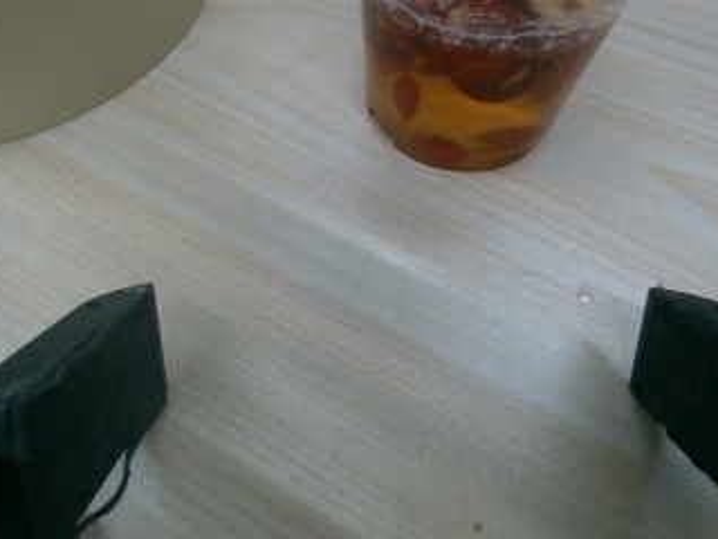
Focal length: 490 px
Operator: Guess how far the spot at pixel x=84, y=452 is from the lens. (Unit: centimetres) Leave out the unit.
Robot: 6
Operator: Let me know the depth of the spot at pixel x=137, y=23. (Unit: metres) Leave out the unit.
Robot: 0.13
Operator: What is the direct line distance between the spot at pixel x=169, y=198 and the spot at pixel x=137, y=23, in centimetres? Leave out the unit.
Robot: 5
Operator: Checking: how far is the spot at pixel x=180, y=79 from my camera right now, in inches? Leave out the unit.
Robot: 5
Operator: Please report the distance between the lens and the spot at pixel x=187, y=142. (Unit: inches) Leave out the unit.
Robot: 5
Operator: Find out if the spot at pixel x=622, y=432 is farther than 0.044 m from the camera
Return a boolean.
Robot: True
